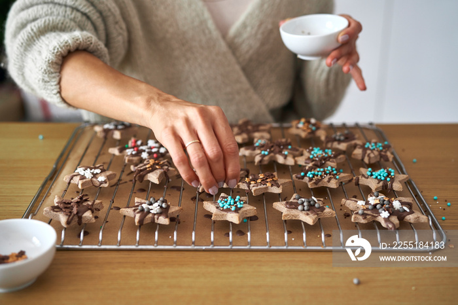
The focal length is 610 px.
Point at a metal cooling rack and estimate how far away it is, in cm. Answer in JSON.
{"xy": [212, 231], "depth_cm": 66.0}
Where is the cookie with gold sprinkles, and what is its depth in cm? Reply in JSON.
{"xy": [307, 128], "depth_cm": 87.8}
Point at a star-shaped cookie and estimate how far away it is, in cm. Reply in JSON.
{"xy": [384, 210], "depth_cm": 68.1}
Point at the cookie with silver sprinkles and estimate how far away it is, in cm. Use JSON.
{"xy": [151, 211], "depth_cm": 67.7}
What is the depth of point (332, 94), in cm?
103.4
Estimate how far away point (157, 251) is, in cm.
65.1
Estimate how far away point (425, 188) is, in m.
0.761
